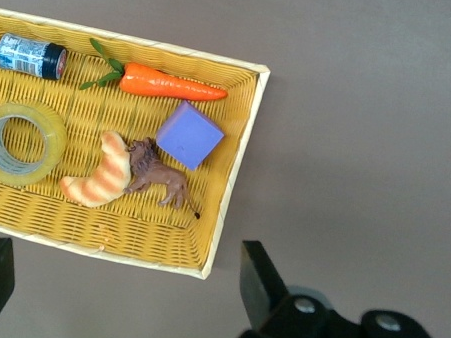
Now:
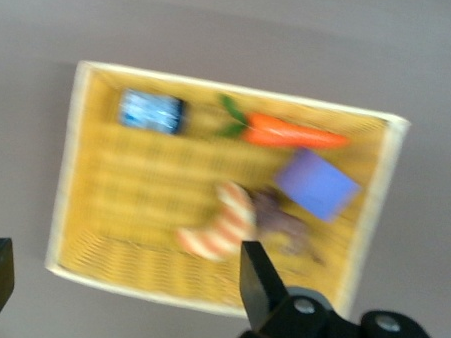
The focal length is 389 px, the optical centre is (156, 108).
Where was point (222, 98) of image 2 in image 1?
[95, 44]
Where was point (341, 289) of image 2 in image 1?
[212, 242]
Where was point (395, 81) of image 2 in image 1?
[278, 39]
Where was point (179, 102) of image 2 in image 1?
[58, 49]
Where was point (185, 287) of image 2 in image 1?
[63, 232]
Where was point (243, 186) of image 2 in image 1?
[126, 137]
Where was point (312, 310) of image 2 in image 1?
on the gripper
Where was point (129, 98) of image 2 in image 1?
[7, 42]
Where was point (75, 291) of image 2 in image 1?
out of view
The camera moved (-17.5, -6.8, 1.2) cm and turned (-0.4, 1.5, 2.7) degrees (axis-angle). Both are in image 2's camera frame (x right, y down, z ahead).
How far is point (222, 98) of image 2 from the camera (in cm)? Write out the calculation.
In image 1: (95, 44)
Lens distortion: small
With the camera's turn undone = (95, 44) rotated by (0.4, -1.5, -2.7) degrees = (81, 44)
Shift in x = 81 - 222 = -141 px
Pixels from centre = 81 - 156 = -75 px
Depth = (focal length × move right - pixels from centre × move ahead) / shift = (389 × (-17.5) - (-75) × 1.2) / (-141) = (-6807.5 - (-90)) / (-141) = -6717.5 / (-141) = 47.6 cm
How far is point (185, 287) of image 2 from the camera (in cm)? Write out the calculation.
In image 1: (63, 232)
Lens distortion: small
With the camera's turn undone = (63, 232) rotated by (0.4, -1.5, -2.7) degrees = (58, 234)
Shift in x = 58 - 185 = -127 px
Pixels from centre = 58 - 156 = -98 px
Depth = (focal length × move right - pixels from centre × move ahead) / shift = (389 × (-17.5) - (-98) × 1.2) / (-127) = (-6807.5 - (-117.6)) / (-127) = -6689.9 / (-127) = 52.7 cm
